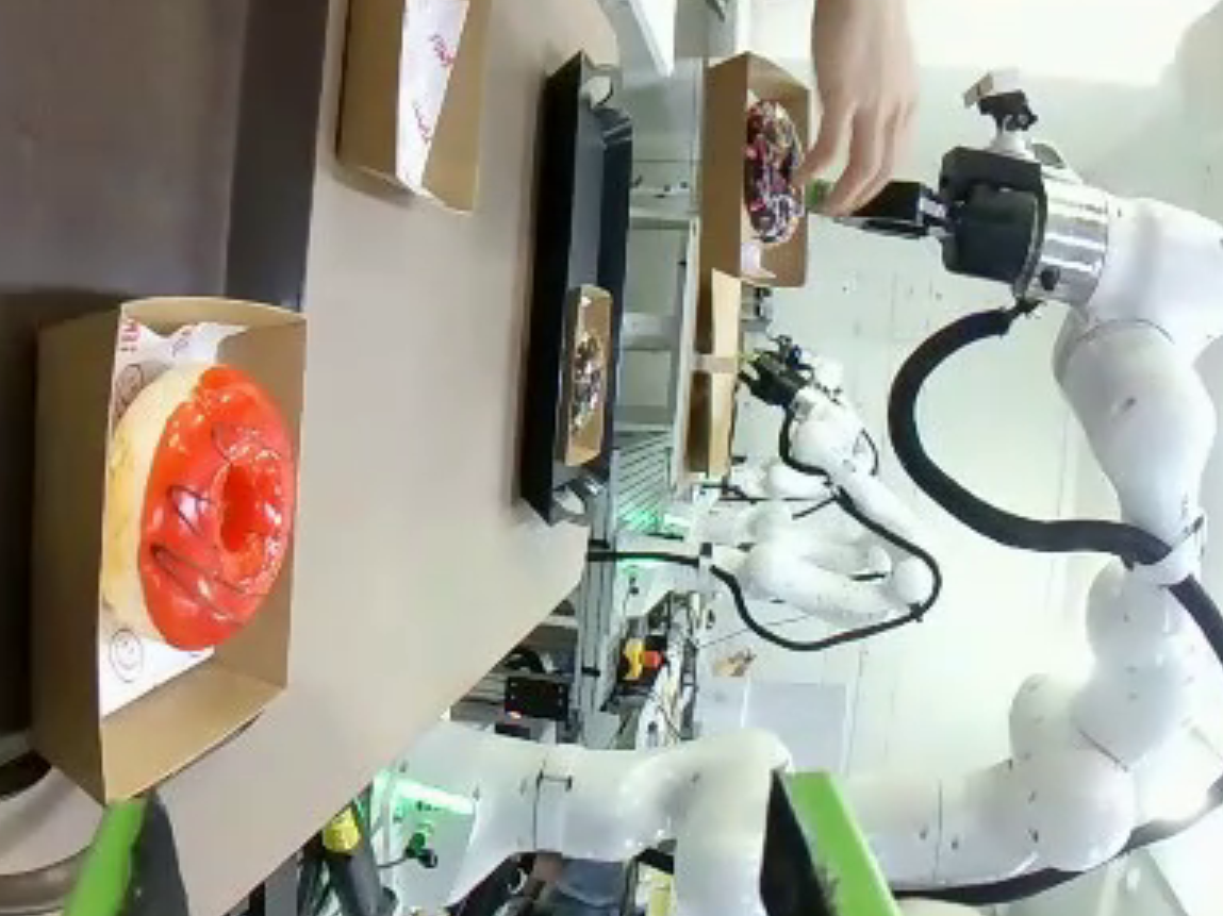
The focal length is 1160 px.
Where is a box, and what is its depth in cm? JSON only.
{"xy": [97, 754], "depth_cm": 29.8}
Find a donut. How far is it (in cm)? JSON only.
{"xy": [202, 477], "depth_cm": 34.3}
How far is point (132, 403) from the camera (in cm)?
32.1
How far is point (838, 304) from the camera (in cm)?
453.9
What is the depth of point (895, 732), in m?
4.094
